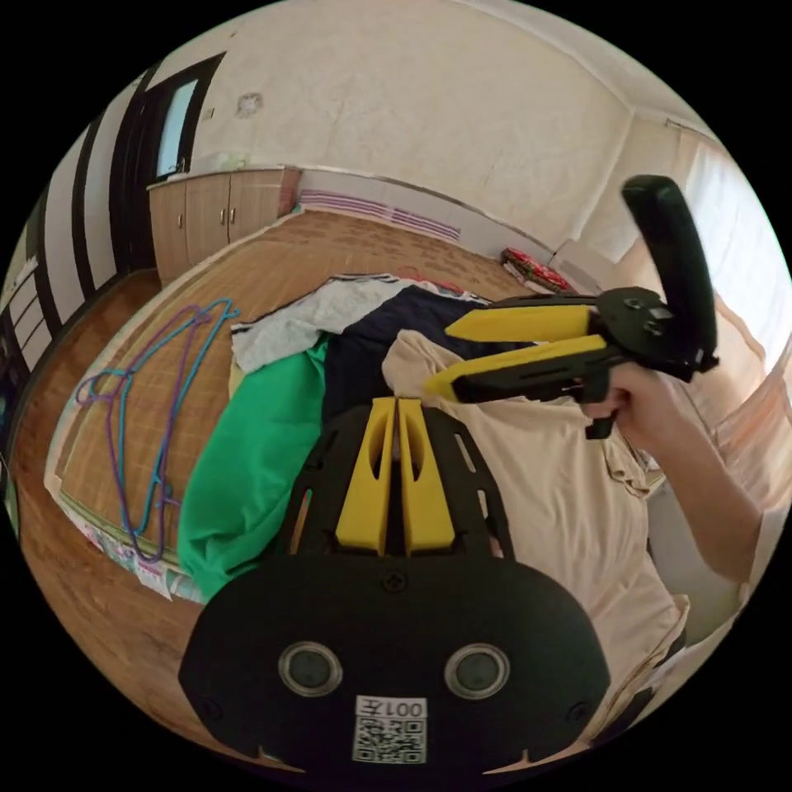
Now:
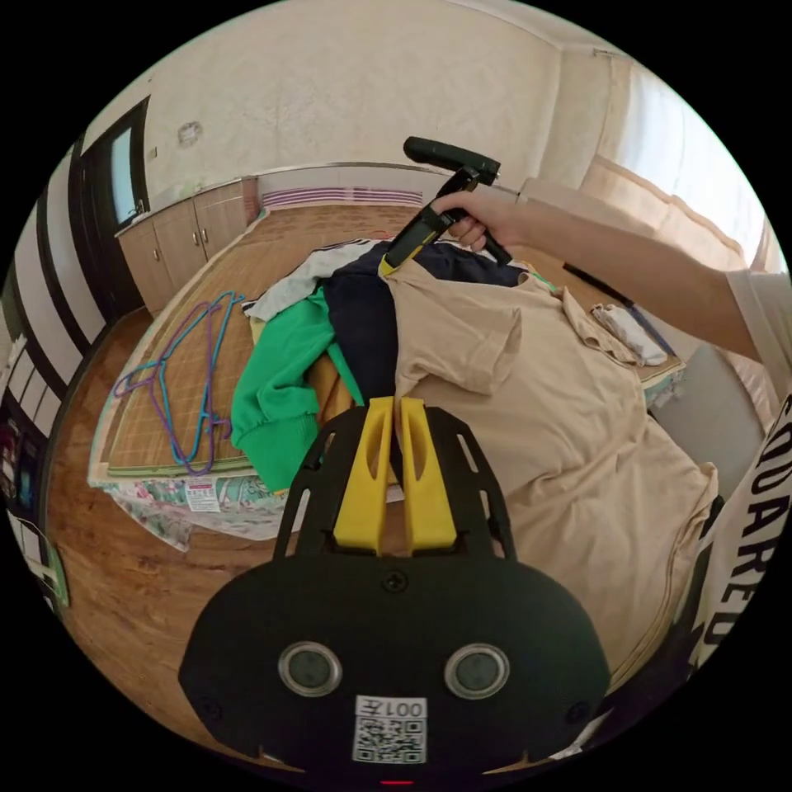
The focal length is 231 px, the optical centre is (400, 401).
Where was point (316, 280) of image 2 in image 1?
[320, 333]
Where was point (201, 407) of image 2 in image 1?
[155, 467]
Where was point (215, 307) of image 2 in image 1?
[204, 317]
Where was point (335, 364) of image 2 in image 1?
hidden
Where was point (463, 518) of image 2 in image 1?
on the gripper
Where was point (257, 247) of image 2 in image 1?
[276, 249]
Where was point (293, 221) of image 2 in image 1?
[324, 227]
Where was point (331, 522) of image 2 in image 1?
on the gripper
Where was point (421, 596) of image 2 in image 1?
on the gripper
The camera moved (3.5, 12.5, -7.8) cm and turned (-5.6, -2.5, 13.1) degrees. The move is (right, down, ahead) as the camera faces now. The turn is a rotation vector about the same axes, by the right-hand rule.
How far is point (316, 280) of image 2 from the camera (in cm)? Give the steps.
Match in image 1: (320, 333)
Lens distortion: too large to triangulate
Estimated depth ≈ 38.8 cm
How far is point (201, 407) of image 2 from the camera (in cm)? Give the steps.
Match in image 1: (155, 467)
Lens distortion: too large to triangulate
Estimated depth ≈ 28.9 cm
